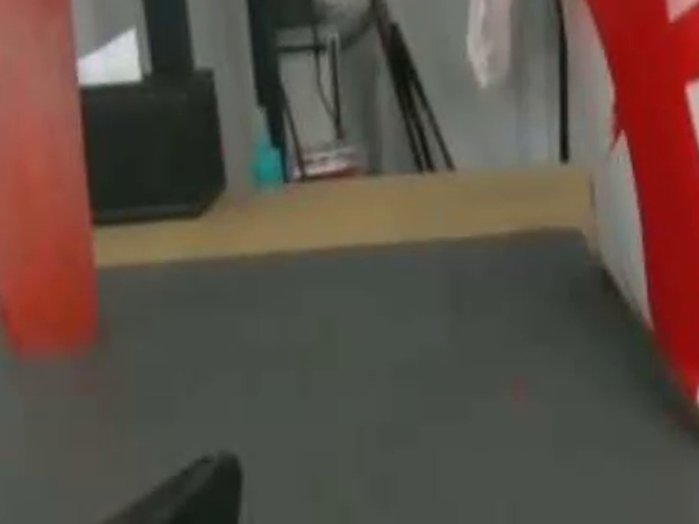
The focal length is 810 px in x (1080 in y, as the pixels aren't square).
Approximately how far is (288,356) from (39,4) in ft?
0.655

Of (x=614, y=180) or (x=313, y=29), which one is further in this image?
(x=313, y=29)

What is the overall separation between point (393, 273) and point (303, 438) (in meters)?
0.223

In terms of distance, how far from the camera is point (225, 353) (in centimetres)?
50.0

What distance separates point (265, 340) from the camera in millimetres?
516

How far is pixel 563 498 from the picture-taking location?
327mm

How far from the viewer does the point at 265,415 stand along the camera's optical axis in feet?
1.391

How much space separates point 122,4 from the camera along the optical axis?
3.662 feet

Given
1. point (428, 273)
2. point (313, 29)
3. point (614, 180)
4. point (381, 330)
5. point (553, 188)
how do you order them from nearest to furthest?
point (614, 180)
point (381, 330)
point (428, 273)
point (553, 188)
point (313, 29)

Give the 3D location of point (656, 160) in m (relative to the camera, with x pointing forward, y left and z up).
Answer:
(0.345, -0.136, 0.034)

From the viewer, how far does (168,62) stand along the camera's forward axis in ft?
3.466

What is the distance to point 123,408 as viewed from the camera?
0.450m

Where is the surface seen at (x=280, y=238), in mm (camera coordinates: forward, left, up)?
(723, 56, 12)

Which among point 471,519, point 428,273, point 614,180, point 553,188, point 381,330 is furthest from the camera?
point 553,188

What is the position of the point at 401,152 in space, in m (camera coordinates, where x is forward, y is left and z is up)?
(3.515, -0.237, 0.342)

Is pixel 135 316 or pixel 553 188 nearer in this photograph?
pixel 135 316

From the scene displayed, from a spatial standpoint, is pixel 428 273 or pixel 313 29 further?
pixel 313 29

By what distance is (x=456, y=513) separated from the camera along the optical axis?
32.7 cm

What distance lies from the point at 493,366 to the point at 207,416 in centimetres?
15.5

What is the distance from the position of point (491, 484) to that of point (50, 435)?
0.227 meters

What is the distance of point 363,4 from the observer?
3.298 meters

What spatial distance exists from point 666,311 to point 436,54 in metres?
3.046

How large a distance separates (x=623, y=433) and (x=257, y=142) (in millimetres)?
964
